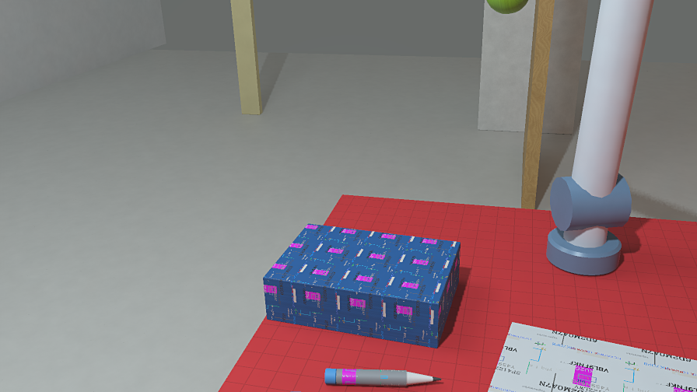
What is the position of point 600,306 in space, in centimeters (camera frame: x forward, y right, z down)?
(83.2, 31.8, 13.9)

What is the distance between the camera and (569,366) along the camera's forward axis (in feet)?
2.38

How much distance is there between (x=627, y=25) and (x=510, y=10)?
0.40m

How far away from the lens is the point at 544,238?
39.34 inches

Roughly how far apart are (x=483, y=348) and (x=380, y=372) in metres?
0.14

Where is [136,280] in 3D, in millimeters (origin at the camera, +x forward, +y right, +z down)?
(2179, -703, 280)

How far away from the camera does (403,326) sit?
76.4cm

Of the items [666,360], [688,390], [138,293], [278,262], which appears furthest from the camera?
[138,293]

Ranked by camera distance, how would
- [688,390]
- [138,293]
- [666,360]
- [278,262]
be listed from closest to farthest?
[688,390], [666,360], [278,262], [138,293]

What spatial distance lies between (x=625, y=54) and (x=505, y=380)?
401 millimetres

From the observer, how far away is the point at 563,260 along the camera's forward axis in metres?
0.90

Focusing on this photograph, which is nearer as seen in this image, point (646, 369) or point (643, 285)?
point (646, 369)

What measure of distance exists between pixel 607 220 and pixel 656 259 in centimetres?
12.3

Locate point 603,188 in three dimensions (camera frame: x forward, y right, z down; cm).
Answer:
(85.8, 33.2, -1.0)

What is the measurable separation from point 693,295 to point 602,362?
20.7cm

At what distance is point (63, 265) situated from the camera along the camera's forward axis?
2284mm

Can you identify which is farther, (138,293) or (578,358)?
(138,293)

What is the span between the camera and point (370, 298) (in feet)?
2.50

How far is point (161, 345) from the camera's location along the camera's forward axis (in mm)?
1852

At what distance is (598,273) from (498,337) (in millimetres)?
207

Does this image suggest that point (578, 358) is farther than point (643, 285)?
No

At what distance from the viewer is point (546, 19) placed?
7.320ft

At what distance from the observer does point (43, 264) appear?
229.3 cm
